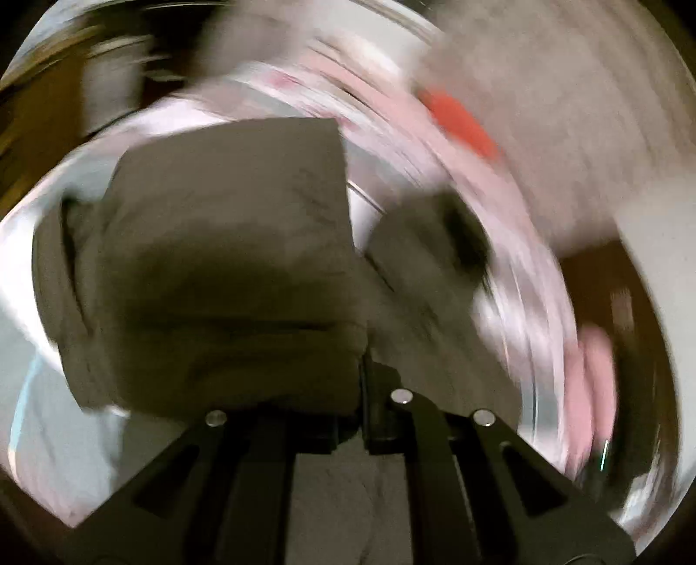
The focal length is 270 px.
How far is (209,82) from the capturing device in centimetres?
47.0

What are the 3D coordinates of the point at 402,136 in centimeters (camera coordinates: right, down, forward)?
(19.4, -50.3, 85.3)

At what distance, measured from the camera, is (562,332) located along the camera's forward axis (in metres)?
0.873

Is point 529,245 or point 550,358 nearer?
point 550,358

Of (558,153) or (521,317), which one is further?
(558,153)

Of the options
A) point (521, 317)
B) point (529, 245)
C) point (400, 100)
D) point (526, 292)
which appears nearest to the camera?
point (521, 317)

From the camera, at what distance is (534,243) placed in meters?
1.205

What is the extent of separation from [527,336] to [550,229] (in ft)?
3.926

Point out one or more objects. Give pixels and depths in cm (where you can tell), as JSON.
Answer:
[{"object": "bedcover", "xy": [435, 144], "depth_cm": 95.5}, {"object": "jacket", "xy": [217, 260]}]

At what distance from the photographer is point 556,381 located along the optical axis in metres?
0.649

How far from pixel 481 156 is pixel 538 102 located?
1.669 ft

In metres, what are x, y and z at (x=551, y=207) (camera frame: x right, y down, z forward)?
(1.285, -0.439, 1.284)

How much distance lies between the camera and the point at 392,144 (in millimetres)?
753

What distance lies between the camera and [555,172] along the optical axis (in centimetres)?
113.8

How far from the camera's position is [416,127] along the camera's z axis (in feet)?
3.124

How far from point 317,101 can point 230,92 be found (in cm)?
27.8

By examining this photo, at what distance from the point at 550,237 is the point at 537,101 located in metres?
0.923

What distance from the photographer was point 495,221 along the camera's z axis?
0.938 m
